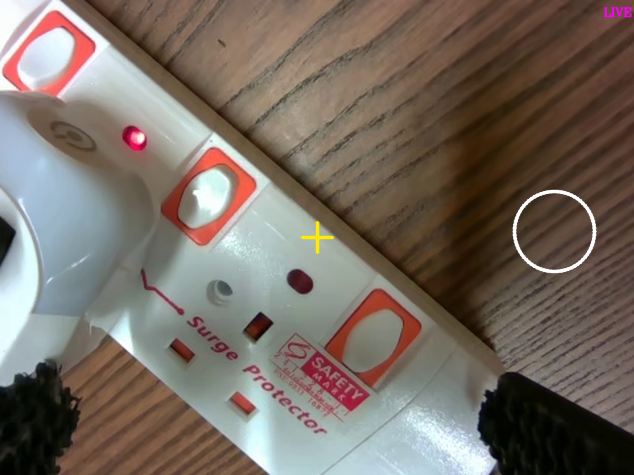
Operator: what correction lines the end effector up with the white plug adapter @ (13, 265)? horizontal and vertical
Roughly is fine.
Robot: 5 cm to the left; 3 cm up.
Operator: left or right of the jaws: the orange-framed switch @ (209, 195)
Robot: Left.
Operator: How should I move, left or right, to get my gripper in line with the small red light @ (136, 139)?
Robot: Left.
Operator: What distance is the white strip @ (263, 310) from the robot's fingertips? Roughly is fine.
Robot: 2 cm.
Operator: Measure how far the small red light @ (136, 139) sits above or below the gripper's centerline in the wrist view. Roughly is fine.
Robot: 5 cm up.
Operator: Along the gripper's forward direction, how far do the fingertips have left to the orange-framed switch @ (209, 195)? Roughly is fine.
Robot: 3 cm.
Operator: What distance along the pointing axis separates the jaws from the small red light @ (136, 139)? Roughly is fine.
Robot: 4 cm.
